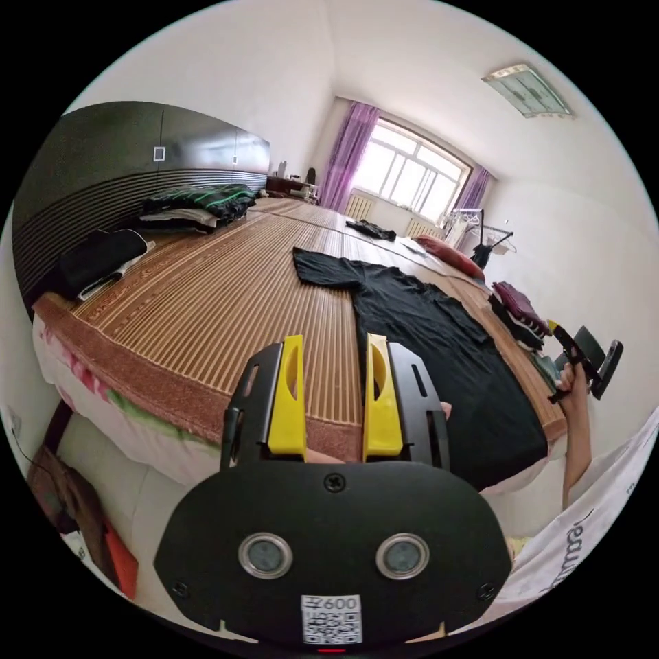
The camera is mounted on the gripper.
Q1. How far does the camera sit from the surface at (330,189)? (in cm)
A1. about 430.5 centimeters

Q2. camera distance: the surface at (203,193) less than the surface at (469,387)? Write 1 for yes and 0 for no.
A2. 0

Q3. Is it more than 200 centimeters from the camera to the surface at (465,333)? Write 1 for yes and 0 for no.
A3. 0

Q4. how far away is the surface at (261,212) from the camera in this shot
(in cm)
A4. about 120.5 centimeters

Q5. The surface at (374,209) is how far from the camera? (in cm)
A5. about 473.5 centimeters

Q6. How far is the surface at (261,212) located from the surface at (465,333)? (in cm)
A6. about 151.0 centimeters

